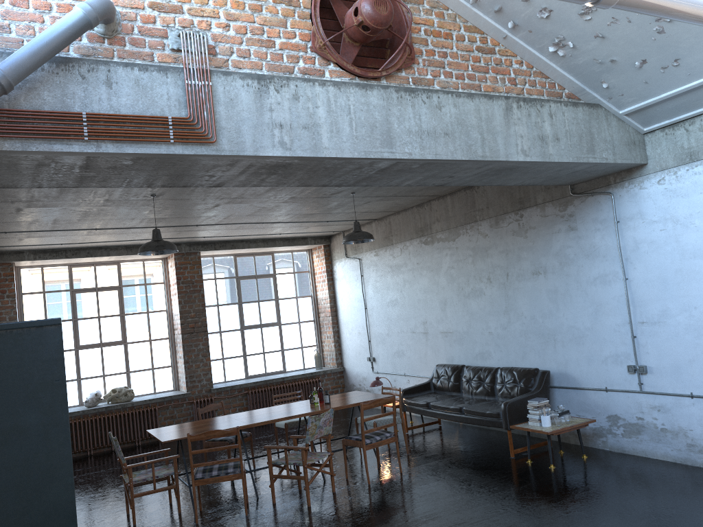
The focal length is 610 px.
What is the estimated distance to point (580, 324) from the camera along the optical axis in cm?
800

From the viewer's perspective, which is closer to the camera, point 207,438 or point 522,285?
point 207,438

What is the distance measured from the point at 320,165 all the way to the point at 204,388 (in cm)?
851

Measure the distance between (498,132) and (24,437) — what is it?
186 inches

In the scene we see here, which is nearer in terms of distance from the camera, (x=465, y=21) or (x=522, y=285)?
(x=465, y=21)

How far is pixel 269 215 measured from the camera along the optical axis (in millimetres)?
10404

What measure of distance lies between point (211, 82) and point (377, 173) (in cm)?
190

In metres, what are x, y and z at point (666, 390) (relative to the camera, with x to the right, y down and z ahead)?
(3.61, 1.46, 6.98)

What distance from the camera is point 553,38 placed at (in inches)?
236

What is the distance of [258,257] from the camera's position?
46.9 ft

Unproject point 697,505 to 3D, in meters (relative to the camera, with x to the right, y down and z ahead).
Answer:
(3.19, 2.23, 5.60)

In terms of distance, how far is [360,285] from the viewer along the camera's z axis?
13.1 meters

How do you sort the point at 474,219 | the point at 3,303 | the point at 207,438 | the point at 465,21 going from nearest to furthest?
the point at 465,21 → the point at 207,438 → the point at 474,219 → the point at 3,303

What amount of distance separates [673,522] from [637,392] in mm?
2221

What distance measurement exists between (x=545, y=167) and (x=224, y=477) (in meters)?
4.90

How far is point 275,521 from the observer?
6.47m

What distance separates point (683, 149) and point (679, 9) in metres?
5.14

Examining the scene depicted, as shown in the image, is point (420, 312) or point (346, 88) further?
point (420, 312)

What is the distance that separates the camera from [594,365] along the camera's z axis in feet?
25.7

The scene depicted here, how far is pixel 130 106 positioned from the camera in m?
4.33

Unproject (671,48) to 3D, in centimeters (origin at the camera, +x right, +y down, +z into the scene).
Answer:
(300, -201, 569)

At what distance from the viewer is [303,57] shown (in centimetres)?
516

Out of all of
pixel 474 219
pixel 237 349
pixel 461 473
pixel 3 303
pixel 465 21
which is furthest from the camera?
pixel 237 349
